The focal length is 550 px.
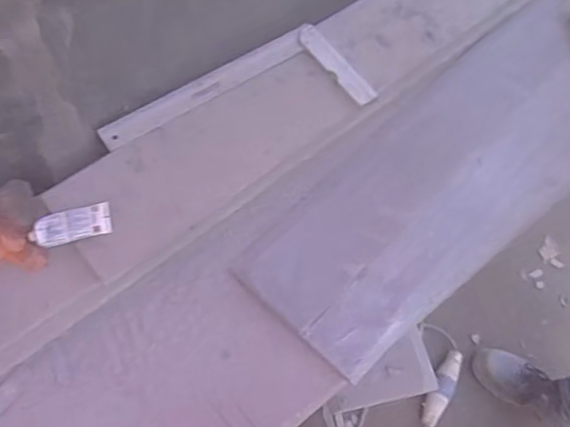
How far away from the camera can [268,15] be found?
0.829 metres

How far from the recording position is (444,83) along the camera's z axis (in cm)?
90.6

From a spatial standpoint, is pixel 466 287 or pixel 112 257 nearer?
pixel 112 257

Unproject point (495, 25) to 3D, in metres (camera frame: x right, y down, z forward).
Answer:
(0.356, -0.319, 0.963)

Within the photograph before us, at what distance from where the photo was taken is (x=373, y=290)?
727 millimetres

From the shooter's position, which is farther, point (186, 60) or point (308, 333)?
point (186, 60)

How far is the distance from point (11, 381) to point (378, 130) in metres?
0.602

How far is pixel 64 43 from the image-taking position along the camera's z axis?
592mm

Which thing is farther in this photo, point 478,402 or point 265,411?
point 478,402

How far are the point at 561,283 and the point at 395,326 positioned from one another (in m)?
1.158

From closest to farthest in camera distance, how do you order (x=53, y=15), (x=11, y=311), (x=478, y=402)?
(x=53, y=15)
(x=11, y=311)
(x=478, y=402)

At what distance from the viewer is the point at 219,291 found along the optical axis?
72.0 cm

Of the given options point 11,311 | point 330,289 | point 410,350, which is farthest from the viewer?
point 410,350

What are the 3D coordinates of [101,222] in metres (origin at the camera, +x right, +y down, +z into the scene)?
(-0.224, 0.011, 0.660)

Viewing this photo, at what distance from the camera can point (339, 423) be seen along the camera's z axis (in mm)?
1386

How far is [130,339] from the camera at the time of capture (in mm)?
689

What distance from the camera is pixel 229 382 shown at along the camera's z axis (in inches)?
26.52

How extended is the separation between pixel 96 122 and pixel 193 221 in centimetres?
18.7

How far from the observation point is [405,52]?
852 millimetres

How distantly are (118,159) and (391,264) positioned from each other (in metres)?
0.390

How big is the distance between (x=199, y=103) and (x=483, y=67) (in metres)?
0.489

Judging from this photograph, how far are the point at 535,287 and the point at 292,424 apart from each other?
1.205 m

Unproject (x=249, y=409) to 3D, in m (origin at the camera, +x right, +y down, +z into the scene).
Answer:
(-0.042, 0.236, 0.662)
